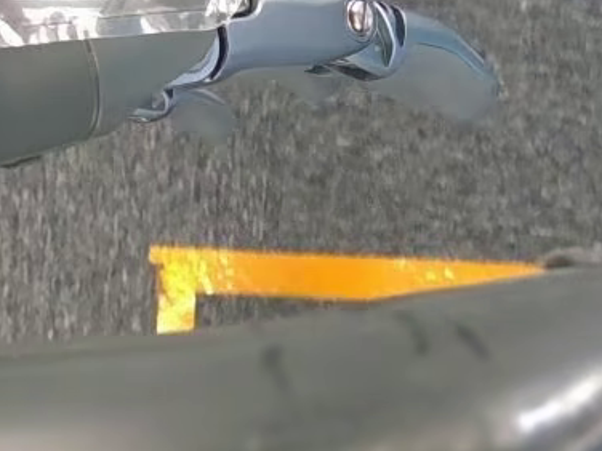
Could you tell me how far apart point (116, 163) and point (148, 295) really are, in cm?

My estimate is 5.8 centimeters.

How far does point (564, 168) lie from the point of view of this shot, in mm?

About 276 millimeters.

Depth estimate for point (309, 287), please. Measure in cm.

Approximately 29.4 centimeters.

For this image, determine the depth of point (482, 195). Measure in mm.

281 millimeters, roughly.

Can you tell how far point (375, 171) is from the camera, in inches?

Roughly 11.3 inches.

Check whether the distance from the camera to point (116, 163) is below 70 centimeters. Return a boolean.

True

